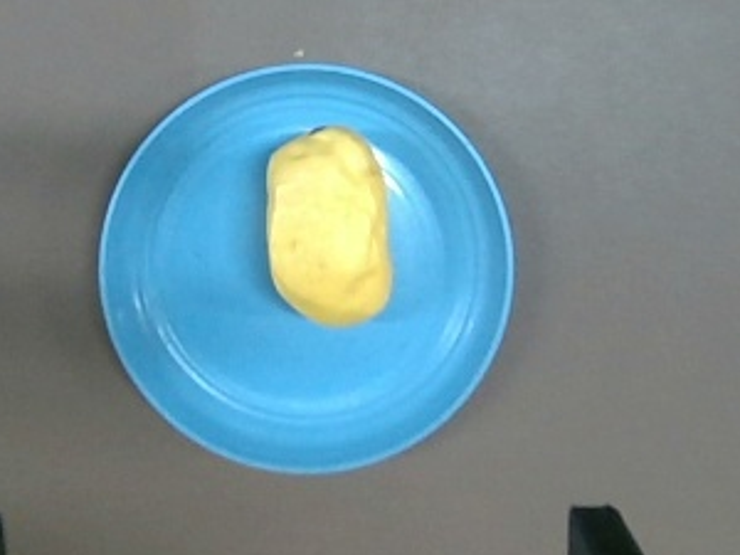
Could you tell me how far apart the plate at (307,398) and the point at (131,294) really are? Reply in plain English. Answer: 9.9 cm
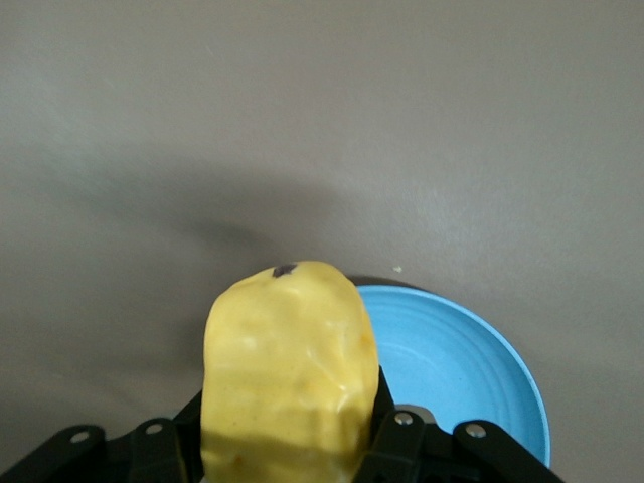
Could you tell me how far apart the point at (468,433) and the point at (438,183) really are? Reply in plain English. Answer: 15.5 cm
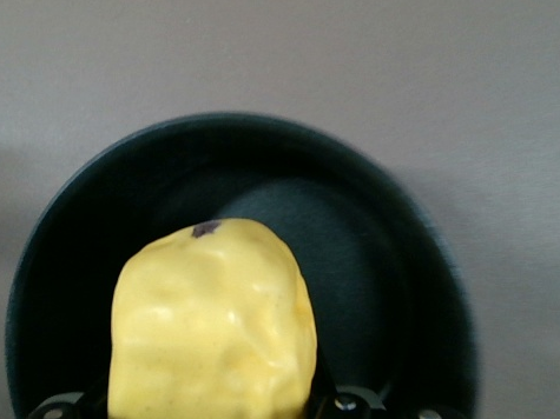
Could you tell me how far apart the point at (429,334) and the potato at (211,343) really are? Reply in plain English. Answer: 12.4 cm
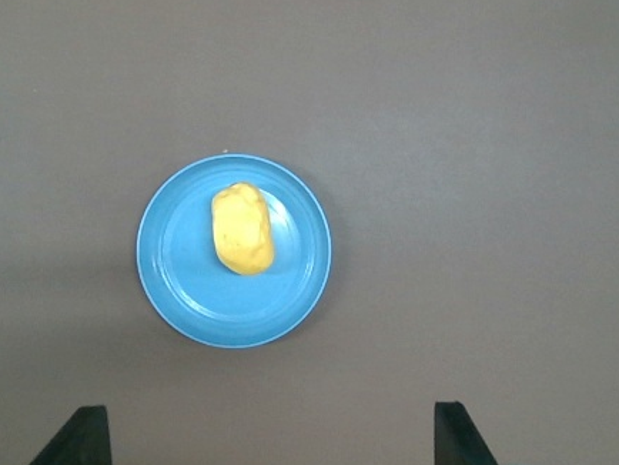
Could you tell me how far apart the point at (216,303) and the plate at (174,283) really are? Reply in plain English. Answer: 4.7 cm
